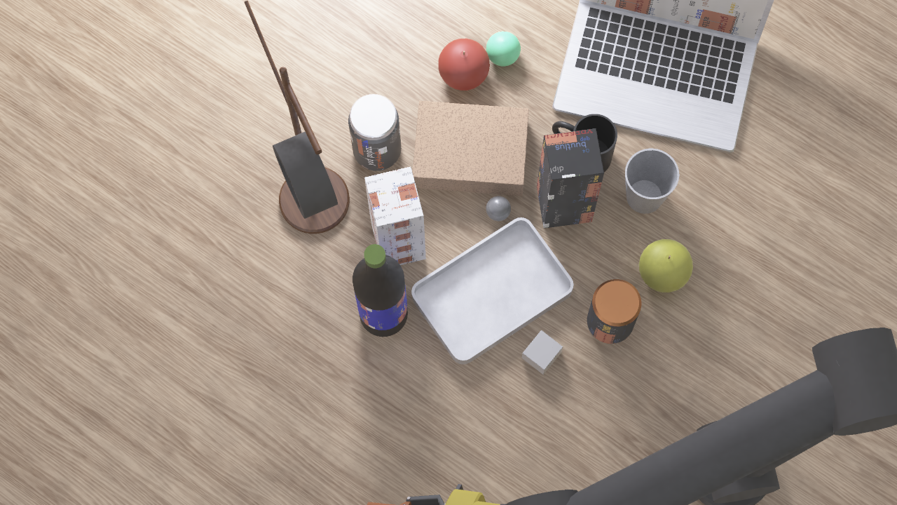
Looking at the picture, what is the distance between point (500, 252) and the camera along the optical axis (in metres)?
2.56

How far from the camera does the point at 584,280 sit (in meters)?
2.55

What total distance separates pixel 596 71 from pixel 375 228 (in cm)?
48.5

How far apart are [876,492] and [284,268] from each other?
0.97 metres

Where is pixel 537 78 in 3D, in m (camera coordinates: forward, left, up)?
(2.654, -0.146, 0.286)

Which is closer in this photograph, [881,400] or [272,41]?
[881,400]

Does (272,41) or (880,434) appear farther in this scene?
(272,41)

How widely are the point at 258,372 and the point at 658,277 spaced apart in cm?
63.6

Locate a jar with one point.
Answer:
(375,132)

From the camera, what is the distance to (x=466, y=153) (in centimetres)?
255.9

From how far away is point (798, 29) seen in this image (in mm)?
2680

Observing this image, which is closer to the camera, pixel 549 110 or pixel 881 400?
pixel 881 400

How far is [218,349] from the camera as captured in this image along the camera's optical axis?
2.51 meters

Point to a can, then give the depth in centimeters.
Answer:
[614,311], 241.6 centimeters

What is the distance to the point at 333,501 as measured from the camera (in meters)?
2.44

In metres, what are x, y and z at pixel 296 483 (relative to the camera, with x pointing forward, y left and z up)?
(2.448, 0.231, -0.350)

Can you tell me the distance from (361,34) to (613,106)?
1.428 feet

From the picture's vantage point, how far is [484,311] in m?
2.53

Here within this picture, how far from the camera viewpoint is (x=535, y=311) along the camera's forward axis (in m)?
2.53
